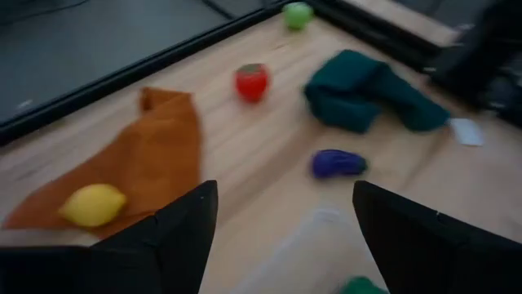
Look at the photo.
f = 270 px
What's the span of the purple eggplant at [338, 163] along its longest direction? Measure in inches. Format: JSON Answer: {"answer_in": 2.6}
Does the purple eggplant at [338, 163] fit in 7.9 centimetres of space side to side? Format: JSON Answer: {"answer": true}
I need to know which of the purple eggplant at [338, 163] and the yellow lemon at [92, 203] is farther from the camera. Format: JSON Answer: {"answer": "purple eggplant"}
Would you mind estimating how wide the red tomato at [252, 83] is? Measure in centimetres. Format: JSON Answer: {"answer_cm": 5.0}
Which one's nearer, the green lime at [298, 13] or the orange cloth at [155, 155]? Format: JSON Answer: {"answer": "orange cloth"}
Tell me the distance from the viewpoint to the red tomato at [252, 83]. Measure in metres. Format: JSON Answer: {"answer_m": 0.374}
